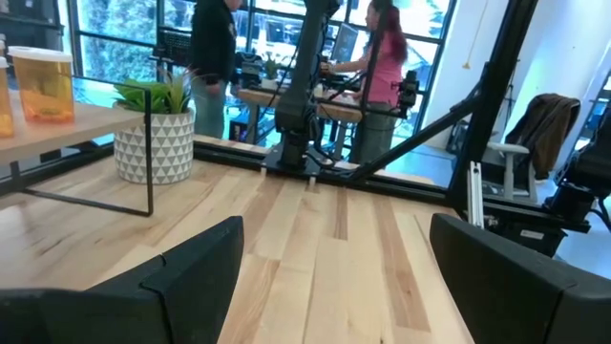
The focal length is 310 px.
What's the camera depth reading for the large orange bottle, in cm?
About 28.5 centimeters
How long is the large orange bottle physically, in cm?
About 6.6 centimeters
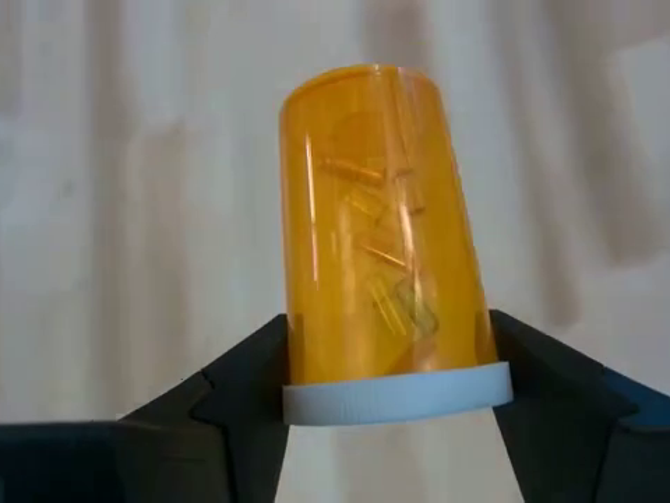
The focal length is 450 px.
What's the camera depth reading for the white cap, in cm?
About 7.3 centimeters
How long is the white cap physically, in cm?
About 4.1 centimeters
